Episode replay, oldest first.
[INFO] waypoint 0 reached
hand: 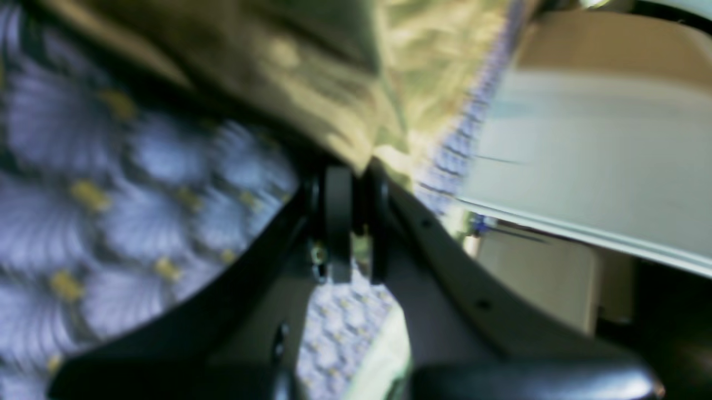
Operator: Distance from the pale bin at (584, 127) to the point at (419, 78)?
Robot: 0.441 meters
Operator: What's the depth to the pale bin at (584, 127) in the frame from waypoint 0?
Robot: 0.515 meters
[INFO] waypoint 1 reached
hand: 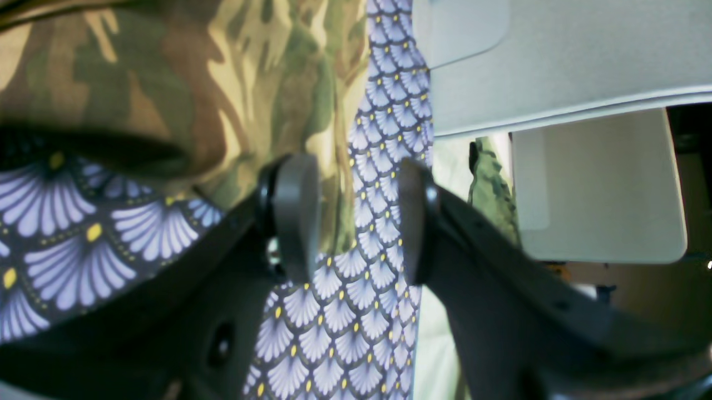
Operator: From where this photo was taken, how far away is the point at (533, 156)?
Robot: 1.155 meters
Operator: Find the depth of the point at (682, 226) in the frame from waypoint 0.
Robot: 0.376 meters
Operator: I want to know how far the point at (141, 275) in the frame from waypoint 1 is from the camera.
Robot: 0.117 meters
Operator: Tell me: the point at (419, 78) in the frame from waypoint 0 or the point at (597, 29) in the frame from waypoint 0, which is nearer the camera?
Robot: the point at (419, 78) in the frame from waypoint 0
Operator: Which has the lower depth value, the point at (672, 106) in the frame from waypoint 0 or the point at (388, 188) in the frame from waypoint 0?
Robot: the point at (388, 188) in the frame from waypoint 0
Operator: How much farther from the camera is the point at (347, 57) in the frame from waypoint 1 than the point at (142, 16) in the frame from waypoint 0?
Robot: 0.162 meters
